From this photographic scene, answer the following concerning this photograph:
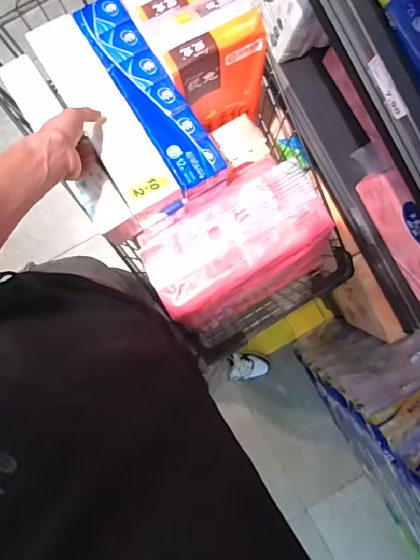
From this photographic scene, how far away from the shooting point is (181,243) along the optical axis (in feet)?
1.893

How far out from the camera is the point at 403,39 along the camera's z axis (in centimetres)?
54.7

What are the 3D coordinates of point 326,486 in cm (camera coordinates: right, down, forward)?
(41.4, 71.3, 146.5)

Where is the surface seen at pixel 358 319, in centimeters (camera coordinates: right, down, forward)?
(42.2, 10.7, 114.0)

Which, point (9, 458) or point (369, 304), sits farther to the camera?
point (369, 304)

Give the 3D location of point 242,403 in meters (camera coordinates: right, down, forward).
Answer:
(0.118, 0.427, 1.463)

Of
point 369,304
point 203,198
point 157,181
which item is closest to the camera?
point 157,181

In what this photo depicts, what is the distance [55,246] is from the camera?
1.383 meters

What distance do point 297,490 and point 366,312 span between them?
76.9 centimetres

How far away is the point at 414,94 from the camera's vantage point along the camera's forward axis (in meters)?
0.579

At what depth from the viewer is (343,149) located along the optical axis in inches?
35.62

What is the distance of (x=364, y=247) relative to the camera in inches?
36.08

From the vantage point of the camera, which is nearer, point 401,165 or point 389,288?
point 401,165

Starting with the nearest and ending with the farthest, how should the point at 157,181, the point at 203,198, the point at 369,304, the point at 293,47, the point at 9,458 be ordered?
the point at 9,458, the point at 157,181, the point at 203,198, the point at 293,47, the point at 369,304

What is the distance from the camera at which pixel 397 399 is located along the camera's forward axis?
77.2 centimetres

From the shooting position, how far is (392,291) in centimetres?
93.2

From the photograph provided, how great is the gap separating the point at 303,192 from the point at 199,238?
159 millimetres

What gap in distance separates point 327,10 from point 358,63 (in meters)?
0.088

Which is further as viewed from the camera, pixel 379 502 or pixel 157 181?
pixel 379 502

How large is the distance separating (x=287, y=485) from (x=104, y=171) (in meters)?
1.282

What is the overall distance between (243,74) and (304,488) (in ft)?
4.458

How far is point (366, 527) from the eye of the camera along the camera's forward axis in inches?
59.43

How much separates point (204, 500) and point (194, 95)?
1.821 ft
